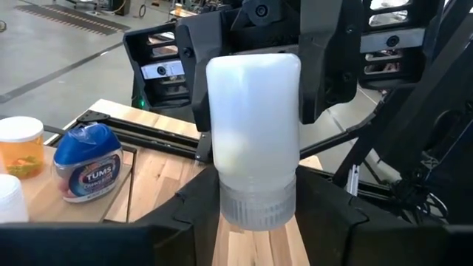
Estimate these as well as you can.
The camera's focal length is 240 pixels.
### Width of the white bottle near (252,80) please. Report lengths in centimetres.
3.5 cm

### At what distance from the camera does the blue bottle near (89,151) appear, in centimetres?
26.3 cm

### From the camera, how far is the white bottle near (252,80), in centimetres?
8.1 cm

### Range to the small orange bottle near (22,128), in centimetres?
28.0 cm

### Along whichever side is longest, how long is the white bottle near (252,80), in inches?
2.7 in

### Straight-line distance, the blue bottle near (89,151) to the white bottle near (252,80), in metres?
0.251 m

